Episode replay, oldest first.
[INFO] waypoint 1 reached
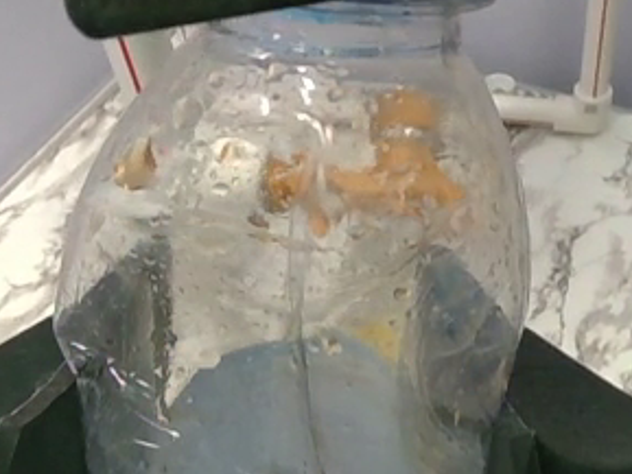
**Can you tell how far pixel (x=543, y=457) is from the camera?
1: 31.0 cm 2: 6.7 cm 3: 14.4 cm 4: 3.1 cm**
2: 6.7 cm

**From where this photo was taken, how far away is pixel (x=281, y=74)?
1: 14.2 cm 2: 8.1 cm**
2: 8.1 cm

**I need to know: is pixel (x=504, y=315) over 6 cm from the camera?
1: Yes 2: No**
1: Yes

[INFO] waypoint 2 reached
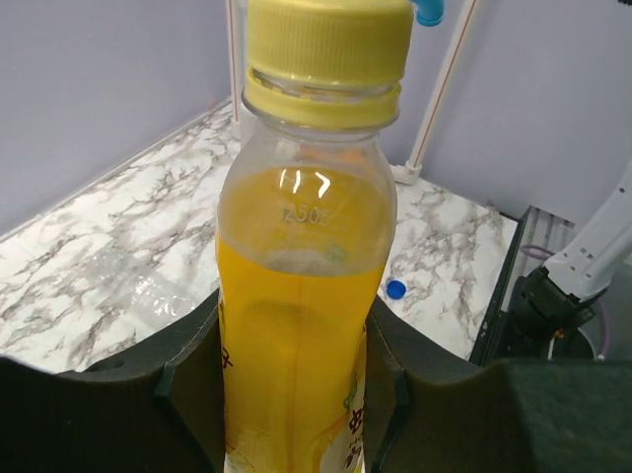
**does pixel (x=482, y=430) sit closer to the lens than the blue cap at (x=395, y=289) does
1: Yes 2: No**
1: Yes

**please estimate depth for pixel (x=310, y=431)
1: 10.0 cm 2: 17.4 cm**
1: 10.0 cm

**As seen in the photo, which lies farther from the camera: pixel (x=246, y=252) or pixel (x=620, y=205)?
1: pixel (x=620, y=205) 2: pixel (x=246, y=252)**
1: pixel (x=620, y=205)

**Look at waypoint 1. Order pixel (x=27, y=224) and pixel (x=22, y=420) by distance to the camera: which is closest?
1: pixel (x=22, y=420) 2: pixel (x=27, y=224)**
1: pixel (x=22, y=420)

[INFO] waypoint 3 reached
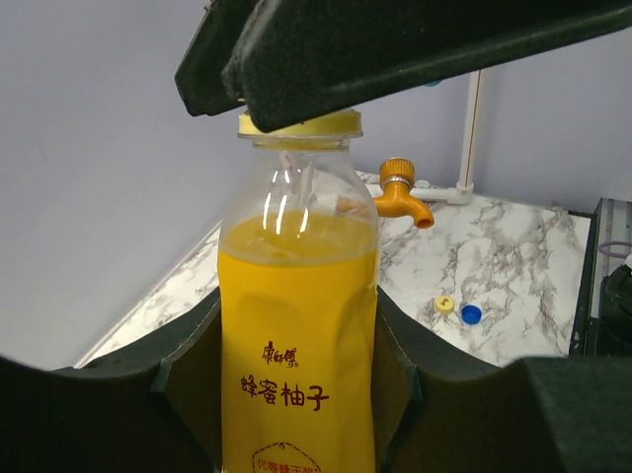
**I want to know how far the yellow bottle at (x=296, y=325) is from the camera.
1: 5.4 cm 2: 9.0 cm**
2: 9.0 cm

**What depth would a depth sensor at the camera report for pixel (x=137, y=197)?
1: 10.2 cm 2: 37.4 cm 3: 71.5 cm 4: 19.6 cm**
3: 71.5 cm

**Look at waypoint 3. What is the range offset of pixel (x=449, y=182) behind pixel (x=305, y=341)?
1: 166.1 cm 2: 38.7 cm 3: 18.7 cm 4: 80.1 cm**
4: 80.1 cm

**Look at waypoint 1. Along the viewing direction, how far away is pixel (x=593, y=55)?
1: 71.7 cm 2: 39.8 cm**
1: 71.7 cm

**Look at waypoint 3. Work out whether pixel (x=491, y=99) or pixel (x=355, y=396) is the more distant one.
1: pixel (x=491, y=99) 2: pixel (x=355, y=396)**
1: pixel (x=491, y=99)

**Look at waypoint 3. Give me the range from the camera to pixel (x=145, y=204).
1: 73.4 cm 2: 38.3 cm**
1: 73.4 cm

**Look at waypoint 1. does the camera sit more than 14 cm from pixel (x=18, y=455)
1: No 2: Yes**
1: No

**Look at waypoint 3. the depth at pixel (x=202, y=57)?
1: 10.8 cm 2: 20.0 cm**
1: 10.8 cm

